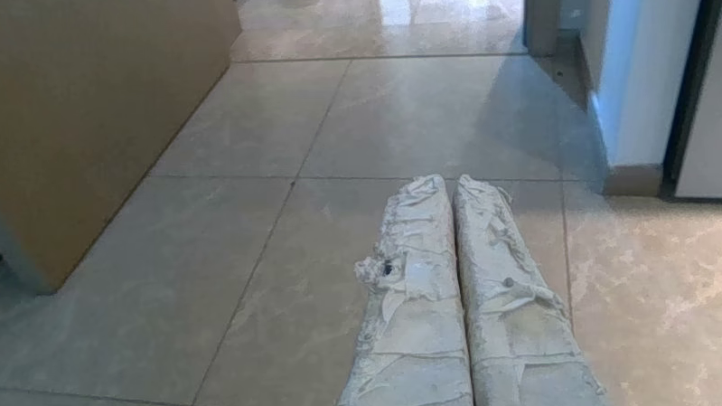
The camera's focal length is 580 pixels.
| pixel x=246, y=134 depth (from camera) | 1.59 m |
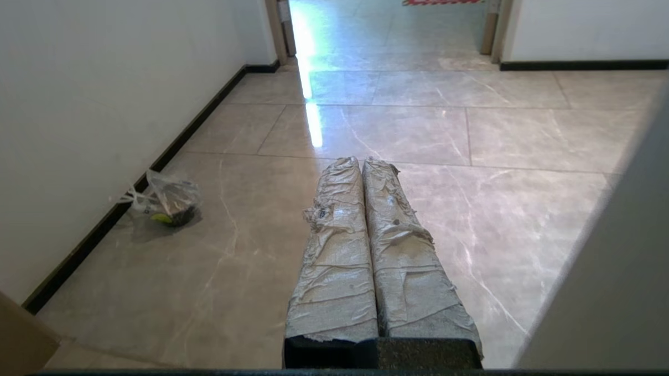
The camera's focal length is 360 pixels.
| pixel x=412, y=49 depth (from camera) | 2.08 m |
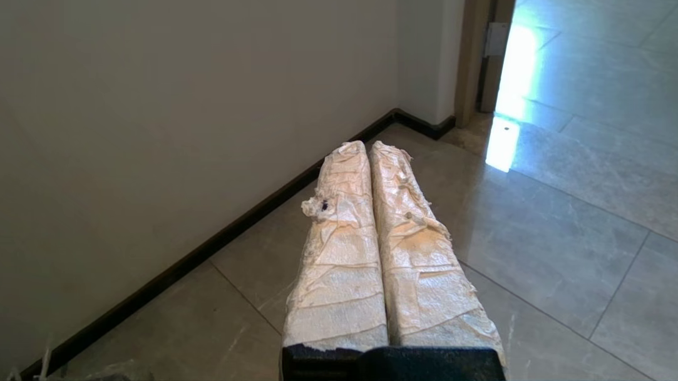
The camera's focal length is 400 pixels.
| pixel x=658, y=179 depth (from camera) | 1.09 m |
